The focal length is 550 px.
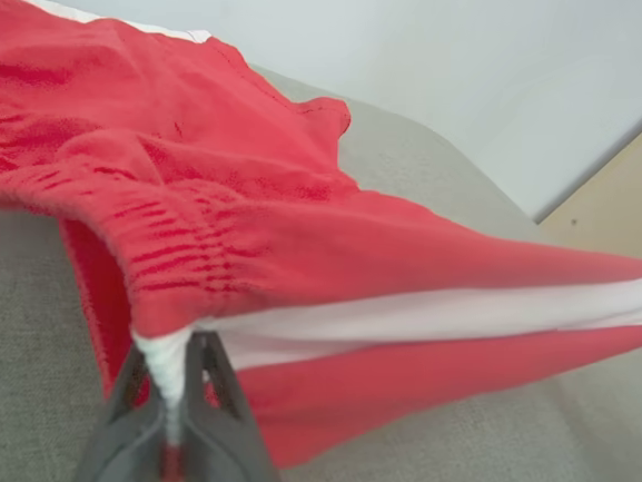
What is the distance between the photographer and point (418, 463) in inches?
9.13

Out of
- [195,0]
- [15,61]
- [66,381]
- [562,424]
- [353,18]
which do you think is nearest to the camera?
[66,381]

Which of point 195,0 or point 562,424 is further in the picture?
point 195,0

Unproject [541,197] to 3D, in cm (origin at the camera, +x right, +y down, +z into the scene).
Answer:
(50.0, -9.2, 147.7)

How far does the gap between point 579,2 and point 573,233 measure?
680 mm

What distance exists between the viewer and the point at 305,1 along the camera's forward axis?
704 mm

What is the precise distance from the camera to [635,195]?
152.3cm

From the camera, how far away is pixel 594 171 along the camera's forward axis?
5.104 ft

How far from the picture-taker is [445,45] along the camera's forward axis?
0.91 meters

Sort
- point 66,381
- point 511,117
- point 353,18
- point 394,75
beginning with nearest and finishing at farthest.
point 66,381 < point 353,18 < point 394,75 < point 511,117

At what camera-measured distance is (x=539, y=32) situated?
40.26 inches

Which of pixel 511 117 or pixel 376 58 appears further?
pixel 511 117

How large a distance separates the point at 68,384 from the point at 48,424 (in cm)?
1.5

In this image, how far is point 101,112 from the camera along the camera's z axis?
0.624 feet

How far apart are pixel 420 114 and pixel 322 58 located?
256 mm

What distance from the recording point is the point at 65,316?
15.9 centimetres

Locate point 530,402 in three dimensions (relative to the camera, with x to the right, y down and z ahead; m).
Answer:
(0.117, 0.094, 0.340)

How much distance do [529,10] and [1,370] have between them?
99.3cm

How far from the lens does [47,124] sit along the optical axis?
0.17 m

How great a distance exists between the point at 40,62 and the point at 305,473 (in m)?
0.17

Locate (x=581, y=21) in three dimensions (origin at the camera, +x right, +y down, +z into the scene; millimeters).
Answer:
(409, -350, 1069)

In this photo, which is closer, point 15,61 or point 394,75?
point 15,61

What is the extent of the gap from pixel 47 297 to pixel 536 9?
0.98 m
